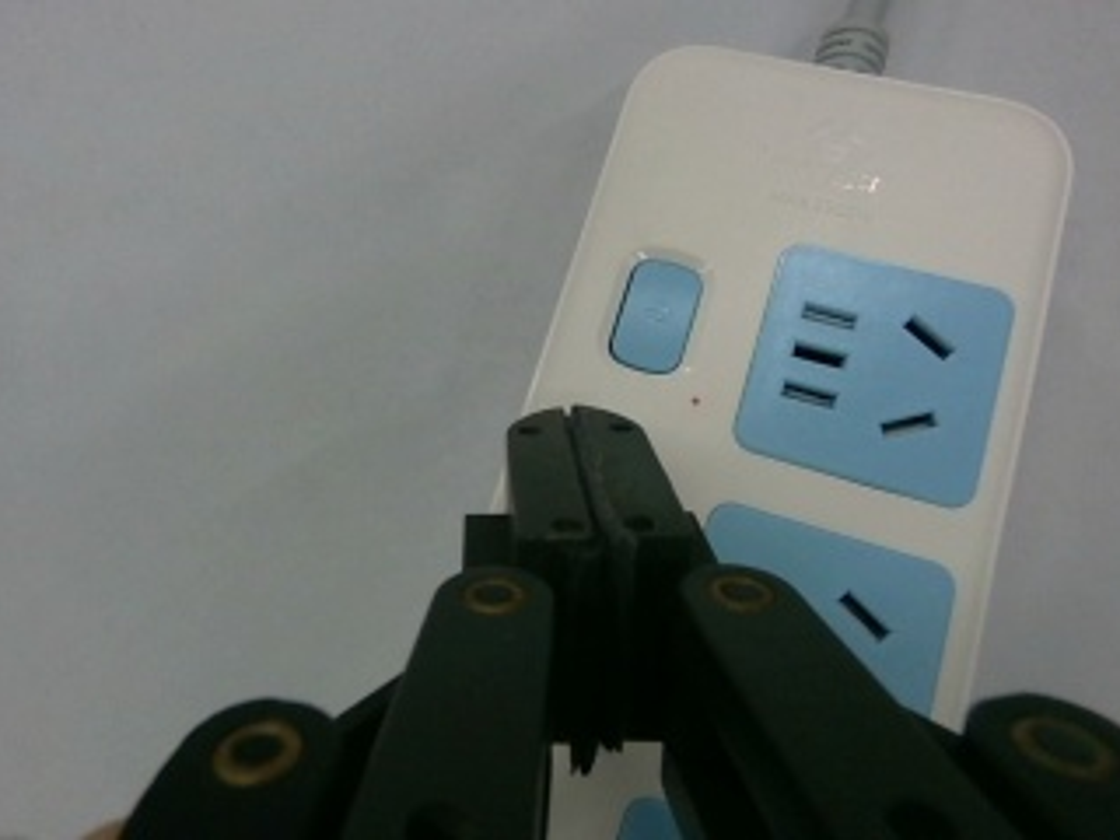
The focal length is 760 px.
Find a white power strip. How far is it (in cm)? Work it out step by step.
Pixel: (803, 306)
Edge pixels: (554, 328), (1021, 421)
Span in pixels = √((1021 − 554)² + (421 − 328)²) = 476 px
True span ≈ 7.0 cm
Distance = focal length × true span / span in pixels = 760 × 7.0 / 476 = 11.2 cm
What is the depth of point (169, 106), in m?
0.180
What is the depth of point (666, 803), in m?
0.085
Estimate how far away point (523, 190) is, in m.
0.163
